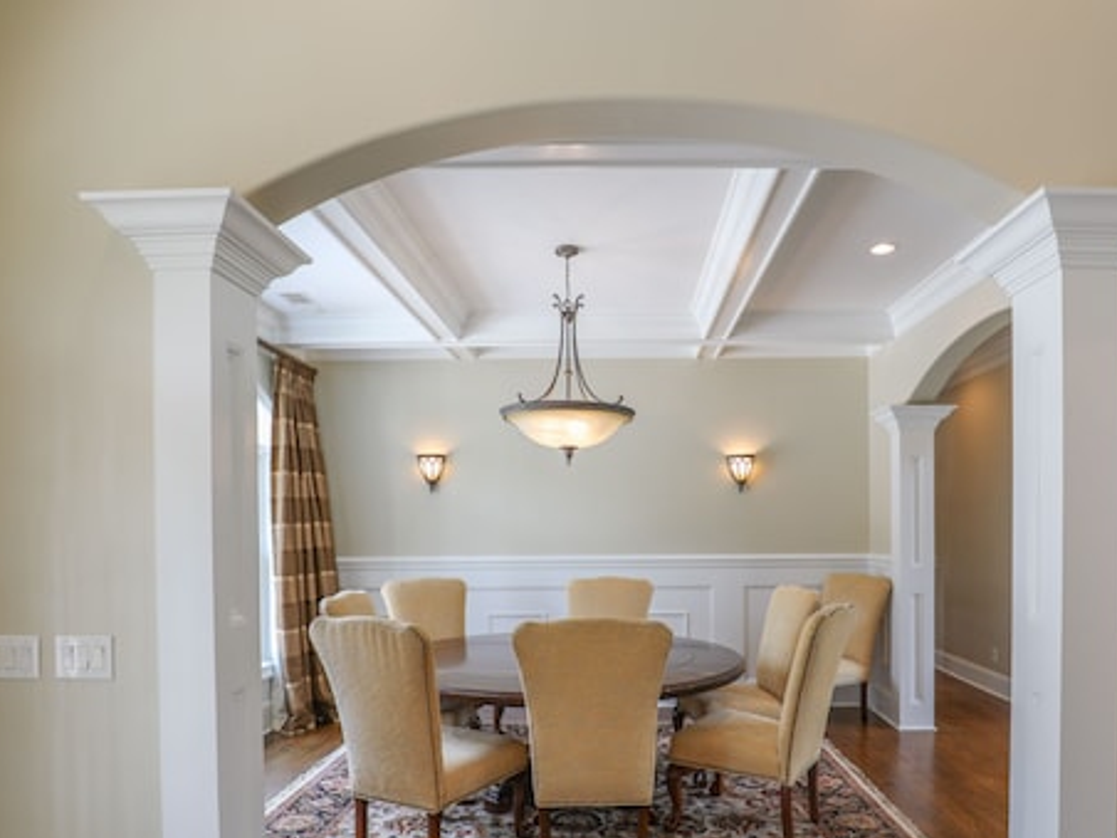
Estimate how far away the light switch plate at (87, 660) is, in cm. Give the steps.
Edge pixels: (54, 657), (113, 657)
Real span ≈ 15.3 cm
Apparent span = 113 - 54 = 59 px
Focal length ≈ 720 px
Distance from the camera = focal length · real span / apparent span = 720 · 15.3 / 59 = 186.7 cm
